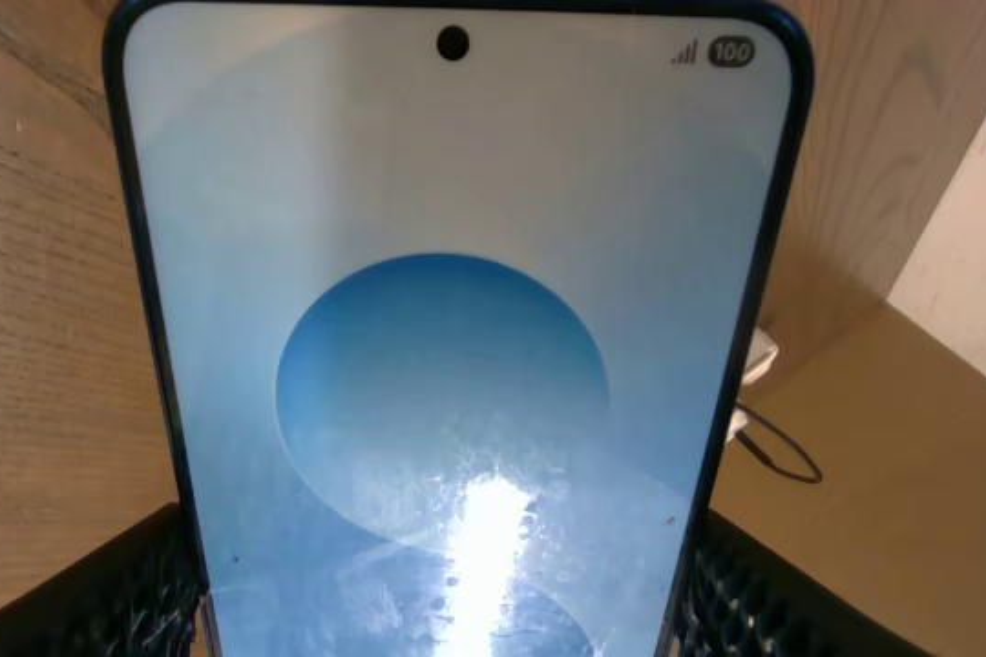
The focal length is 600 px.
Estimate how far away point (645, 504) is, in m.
0.082
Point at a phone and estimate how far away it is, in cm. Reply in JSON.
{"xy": [459, 190], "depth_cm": 6.6}
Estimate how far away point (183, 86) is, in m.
0.063
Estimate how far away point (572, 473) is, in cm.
8.1
